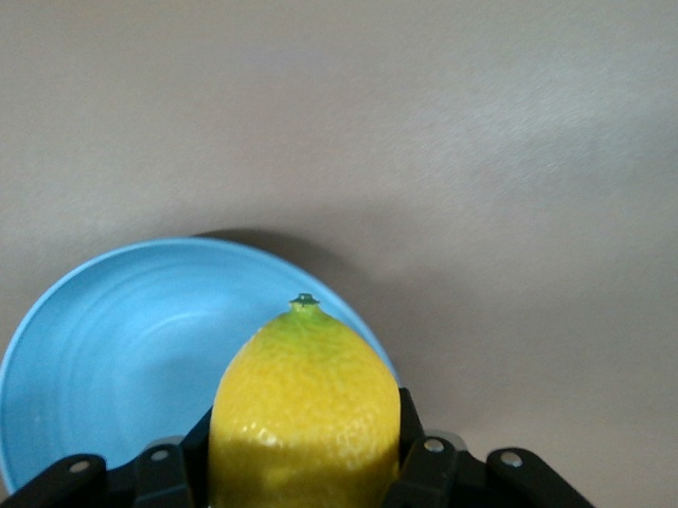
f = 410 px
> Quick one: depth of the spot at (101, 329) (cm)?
About 19.8 centimetres.
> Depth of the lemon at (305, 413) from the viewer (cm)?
About 10.3 centimetres.
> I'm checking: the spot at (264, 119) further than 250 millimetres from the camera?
No.
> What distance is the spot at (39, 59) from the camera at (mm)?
About 194 millimetres.
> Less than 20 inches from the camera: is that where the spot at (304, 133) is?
Yes.
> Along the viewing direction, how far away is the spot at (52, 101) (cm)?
About 19.7 centimetres.
